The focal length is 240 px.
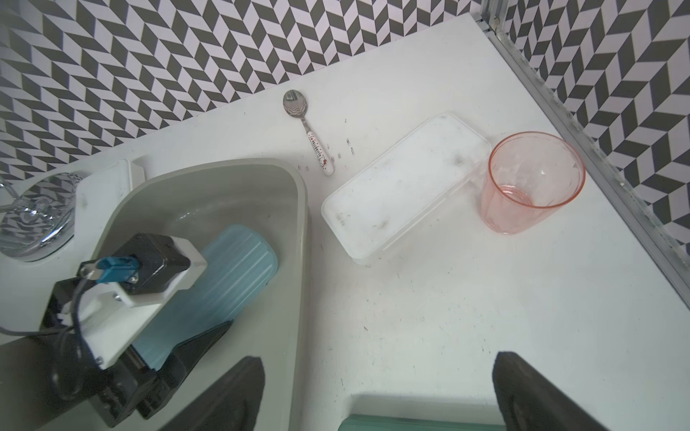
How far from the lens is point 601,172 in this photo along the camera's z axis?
0.320 meters

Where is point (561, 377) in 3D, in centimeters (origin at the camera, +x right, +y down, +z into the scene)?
(18.3, 13.0, 21.7)

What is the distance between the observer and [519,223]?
9.21 inches

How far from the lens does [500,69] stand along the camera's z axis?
0.371 m

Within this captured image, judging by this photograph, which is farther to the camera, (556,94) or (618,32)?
(556,94)

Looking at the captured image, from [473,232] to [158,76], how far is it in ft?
1.802

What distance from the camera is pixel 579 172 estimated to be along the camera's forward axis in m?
0.207

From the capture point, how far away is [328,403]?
0.767 feet

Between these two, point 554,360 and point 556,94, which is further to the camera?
point 556,94

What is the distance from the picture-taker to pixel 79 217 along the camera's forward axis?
392 millimetres

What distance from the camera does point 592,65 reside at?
0.323 meters

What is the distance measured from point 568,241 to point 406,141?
209 mm

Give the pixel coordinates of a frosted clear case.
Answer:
(403,187)

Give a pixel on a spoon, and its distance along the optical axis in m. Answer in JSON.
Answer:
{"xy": [309, 134], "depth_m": 0.370}

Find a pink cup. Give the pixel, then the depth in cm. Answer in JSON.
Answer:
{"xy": [533, 182], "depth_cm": 26.1}

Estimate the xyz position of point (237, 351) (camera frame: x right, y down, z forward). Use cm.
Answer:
(-13.1, 13.2, 26.3)

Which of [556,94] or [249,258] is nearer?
[249,258]

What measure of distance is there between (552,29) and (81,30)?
69.5cm

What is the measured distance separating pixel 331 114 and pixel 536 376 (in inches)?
15.46

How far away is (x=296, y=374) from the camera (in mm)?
199
